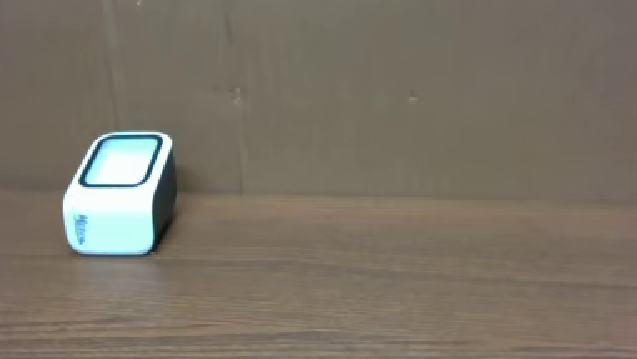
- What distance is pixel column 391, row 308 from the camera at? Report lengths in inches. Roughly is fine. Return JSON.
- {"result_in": 17}
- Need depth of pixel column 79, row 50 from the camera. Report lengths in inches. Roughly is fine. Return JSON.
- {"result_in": 24}
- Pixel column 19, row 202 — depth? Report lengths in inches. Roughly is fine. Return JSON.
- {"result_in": 25}
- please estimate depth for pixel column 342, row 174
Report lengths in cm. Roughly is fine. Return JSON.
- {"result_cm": 63}
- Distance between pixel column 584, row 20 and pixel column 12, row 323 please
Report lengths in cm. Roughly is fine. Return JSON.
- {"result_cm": 58}
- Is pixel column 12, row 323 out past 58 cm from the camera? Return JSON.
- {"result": false}
